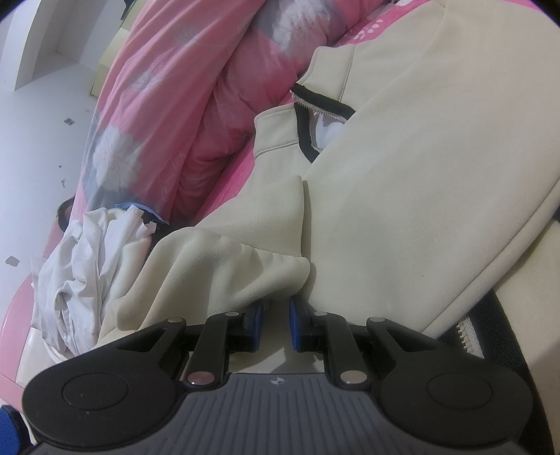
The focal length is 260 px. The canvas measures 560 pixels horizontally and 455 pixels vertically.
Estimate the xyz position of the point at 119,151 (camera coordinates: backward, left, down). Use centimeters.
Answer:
(-37.4, 27.7, -15.6)

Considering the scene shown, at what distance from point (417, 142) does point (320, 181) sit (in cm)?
7.2

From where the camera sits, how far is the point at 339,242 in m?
0.147

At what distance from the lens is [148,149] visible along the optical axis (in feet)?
1.281

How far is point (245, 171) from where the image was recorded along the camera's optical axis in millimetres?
400

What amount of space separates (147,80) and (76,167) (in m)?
1.514

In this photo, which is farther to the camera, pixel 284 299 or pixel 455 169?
pixel 284 299

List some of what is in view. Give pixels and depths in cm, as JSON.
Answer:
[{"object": "beige jacket", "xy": [420, 175], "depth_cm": 11.7}]

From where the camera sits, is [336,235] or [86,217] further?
[86,217]

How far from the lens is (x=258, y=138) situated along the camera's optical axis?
303 millimetres

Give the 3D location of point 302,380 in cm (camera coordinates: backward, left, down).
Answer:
(-5.9, -0.6, 3.5)

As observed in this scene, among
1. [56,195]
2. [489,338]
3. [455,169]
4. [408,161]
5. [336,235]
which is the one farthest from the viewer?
[56,195]

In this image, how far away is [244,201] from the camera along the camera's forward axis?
16.8 cm

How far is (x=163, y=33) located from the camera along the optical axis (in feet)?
0.928

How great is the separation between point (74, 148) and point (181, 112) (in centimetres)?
165.7

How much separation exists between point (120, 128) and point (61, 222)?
101.3cm

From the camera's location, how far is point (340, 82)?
232mm

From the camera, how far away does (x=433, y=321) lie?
0.280 feet
